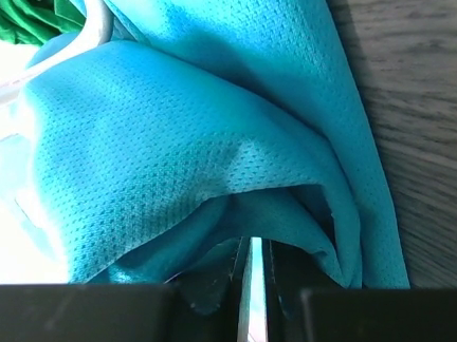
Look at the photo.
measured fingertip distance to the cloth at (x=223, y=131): 7.0 cm
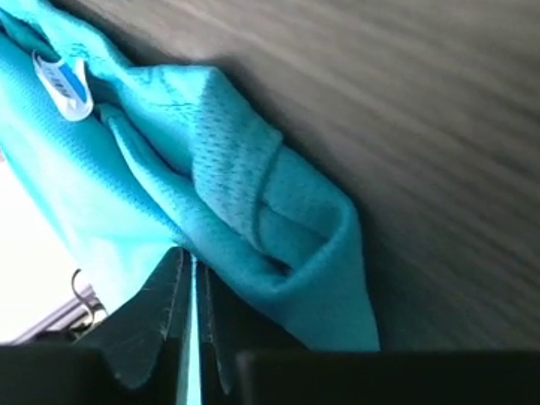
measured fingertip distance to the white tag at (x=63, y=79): 5.6 cm
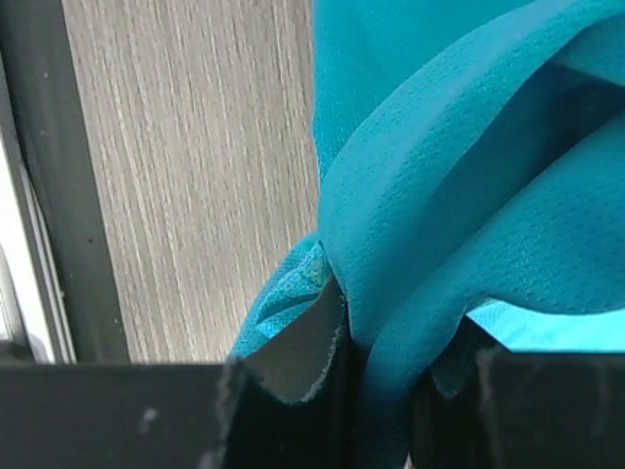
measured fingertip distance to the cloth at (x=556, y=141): 6.1 cm
